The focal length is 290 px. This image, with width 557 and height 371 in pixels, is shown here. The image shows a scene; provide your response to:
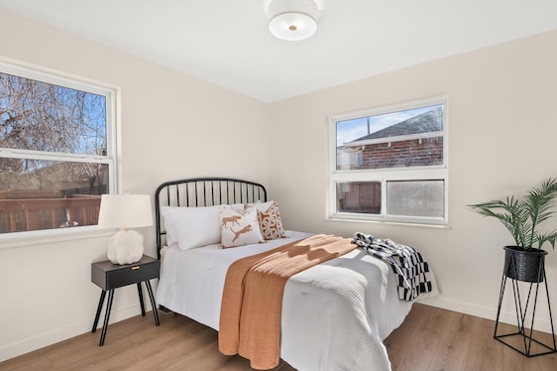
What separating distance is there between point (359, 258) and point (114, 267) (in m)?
1.92

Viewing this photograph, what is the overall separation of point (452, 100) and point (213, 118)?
257cm

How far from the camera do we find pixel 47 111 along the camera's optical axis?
8.05 feet

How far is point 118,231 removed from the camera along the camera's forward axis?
2.65m

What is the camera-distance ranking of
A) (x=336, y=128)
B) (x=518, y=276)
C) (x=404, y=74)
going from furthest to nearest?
(x=336, y=128)
(x=404, y=74)
(x=518, y=276)

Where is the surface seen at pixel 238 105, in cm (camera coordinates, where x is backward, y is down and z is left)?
(-388, -103, 51)

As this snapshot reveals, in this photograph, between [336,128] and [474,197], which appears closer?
[474,197]

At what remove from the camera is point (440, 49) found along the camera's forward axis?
2.63 metres

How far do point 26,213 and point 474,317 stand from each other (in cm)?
381

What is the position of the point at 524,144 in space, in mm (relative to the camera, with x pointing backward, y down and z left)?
(-2373, -344, -2066)

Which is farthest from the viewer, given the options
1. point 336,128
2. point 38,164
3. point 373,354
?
point 336,128

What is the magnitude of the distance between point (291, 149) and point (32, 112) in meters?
2.65

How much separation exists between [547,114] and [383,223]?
5.49ft

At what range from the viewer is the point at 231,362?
201cm

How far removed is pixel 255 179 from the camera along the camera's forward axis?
410cm

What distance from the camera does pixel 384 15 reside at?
2.15 meters

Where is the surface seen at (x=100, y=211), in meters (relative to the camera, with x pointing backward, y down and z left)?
(-2.33, 0.21, 1.37)

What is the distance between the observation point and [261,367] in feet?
5.67

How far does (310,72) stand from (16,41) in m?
2.45

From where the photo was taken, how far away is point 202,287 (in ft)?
7.50

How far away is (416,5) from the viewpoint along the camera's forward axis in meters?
2.02

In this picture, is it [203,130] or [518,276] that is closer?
[518,276]
